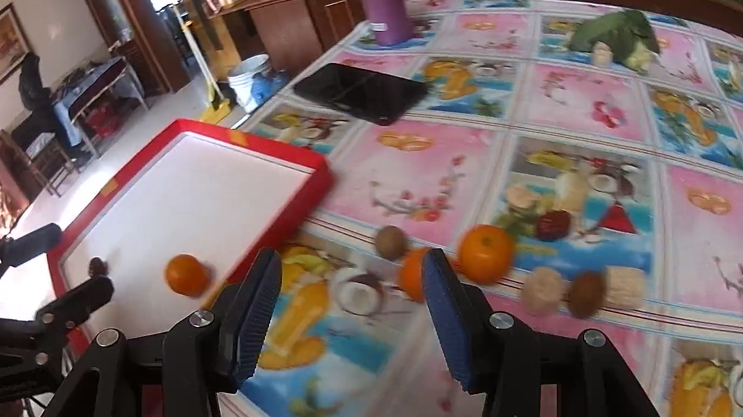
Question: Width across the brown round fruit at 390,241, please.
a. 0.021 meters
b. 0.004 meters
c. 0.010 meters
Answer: a

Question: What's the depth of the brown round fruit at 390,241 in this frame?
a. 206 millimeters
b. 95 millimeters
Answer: a

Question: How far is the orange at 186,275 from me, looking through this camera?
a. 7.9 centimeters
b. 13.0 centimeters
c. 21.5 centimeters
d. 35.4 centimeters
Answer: c

